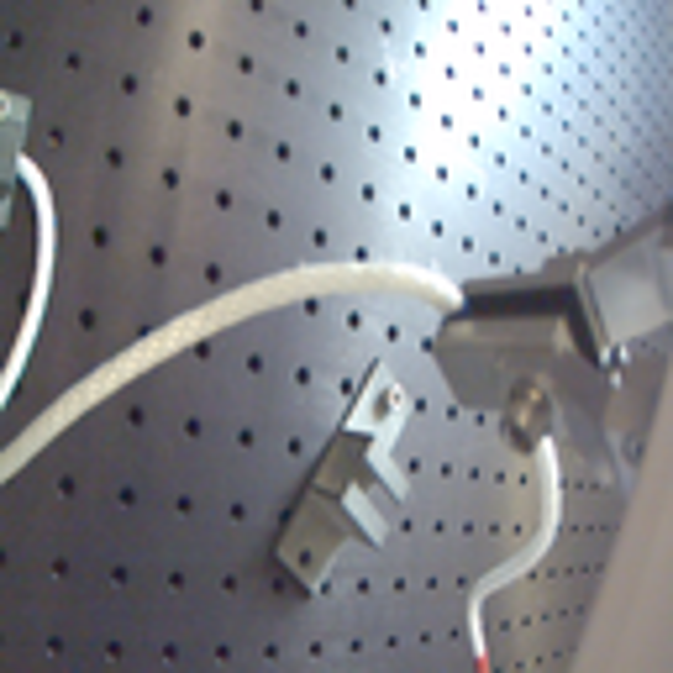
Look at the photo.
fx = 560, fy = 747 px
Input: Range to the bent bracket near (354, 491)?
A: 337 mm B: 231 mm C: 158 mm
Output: B: 231 mm
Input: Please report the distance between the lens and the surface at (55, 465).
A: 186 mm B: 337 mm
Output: A: 186 mm
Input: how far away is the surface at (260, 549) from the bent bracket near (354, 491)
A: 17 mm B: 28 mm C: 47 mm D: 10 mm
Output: C: 47 mm
